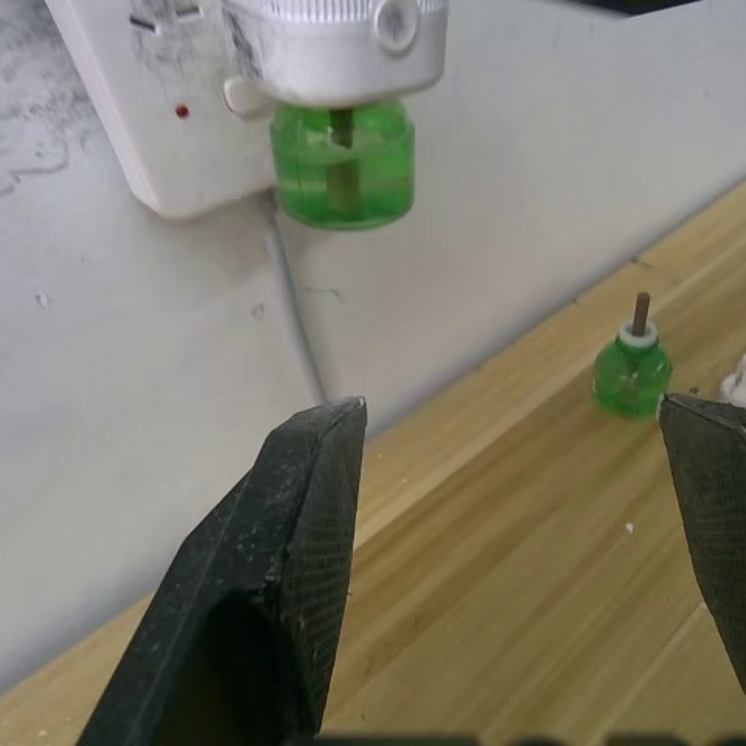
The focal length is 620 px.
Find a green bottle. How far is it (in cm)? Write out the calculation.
Position in the image: (342, 160)
Endpoints: (276, 167), (414, 165)
Size in the image = √((414 - 276)² + (167 - 165)²) = 138 px
Real size ≈ 4.2 cm
Depth = focal length × real size / size in the image = 620 × 4.2 / 138 = 18.9 cm
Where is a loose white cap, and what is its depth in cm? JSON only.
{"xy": [743, 378], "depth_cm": 34.8}
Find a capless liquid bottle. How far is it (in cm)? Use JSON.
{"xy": [634, 375], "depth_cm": 36.0}
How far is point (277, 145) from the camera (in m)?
0.18
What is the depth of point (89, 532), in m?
0.27
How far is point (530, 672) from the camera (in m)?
0.27
